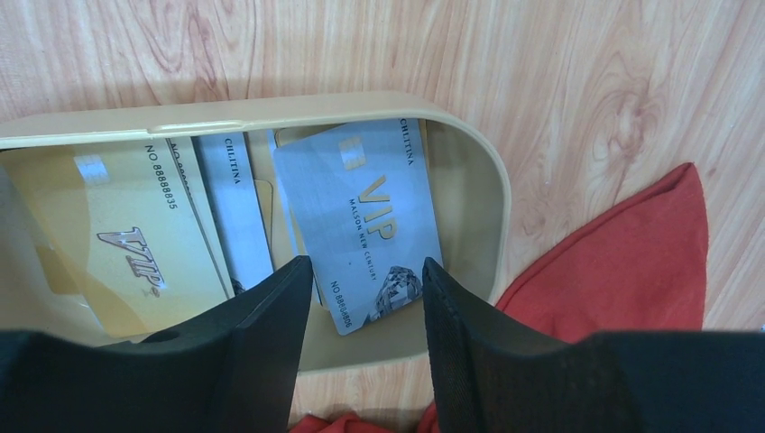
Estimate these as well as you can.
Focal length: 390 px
Along the gripper's pointing direction, the white credit card seen at column 352, row 171 lies ahead of the fingertips by 0.019 metres.
Laterally, the white credit card seen at column 352, row 171 lies away from the gripper tips by 0.004 metres to the left.
